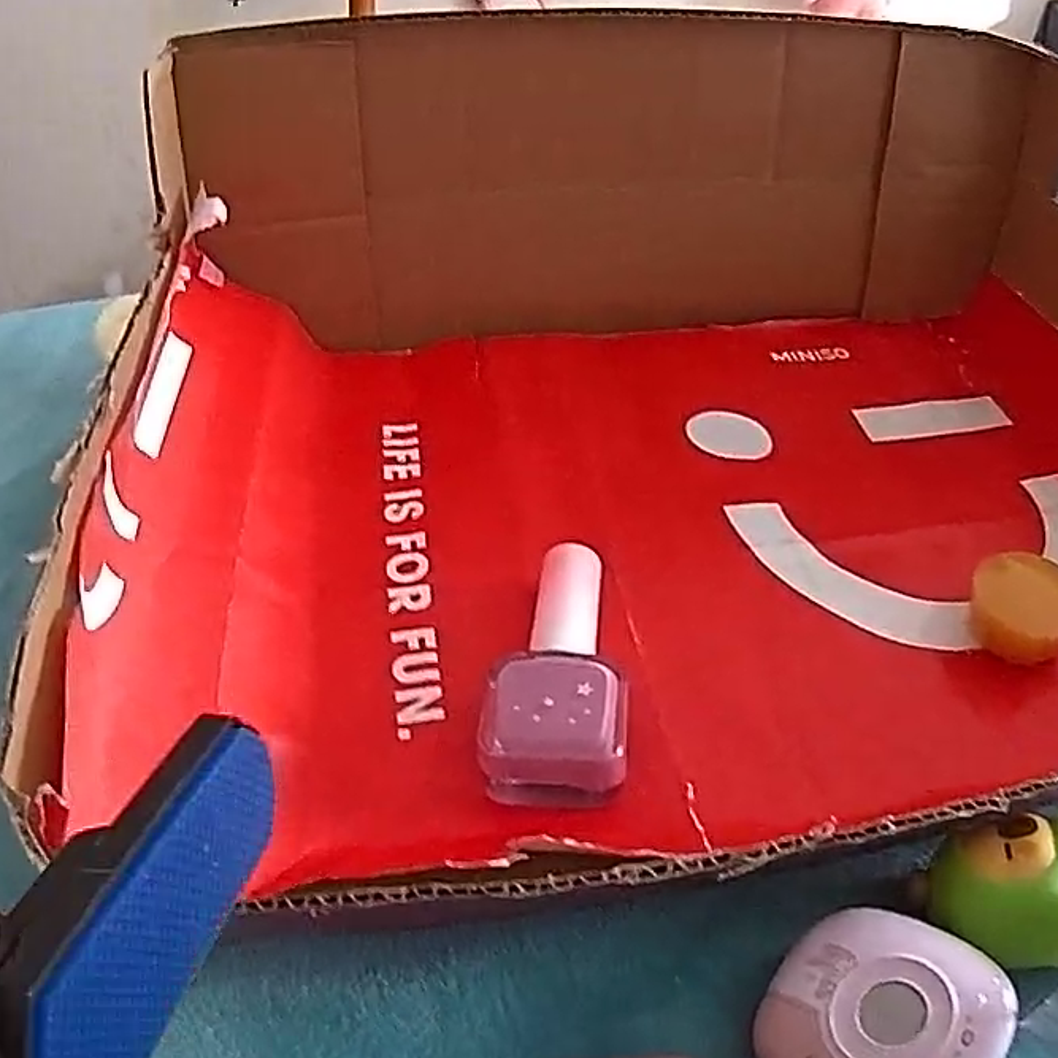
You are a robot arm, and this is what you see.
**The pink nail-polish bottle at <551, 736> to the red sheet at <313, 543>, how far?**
roughly 0.12 metres

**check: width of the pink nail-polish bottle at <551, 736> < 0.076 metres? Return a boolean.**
True

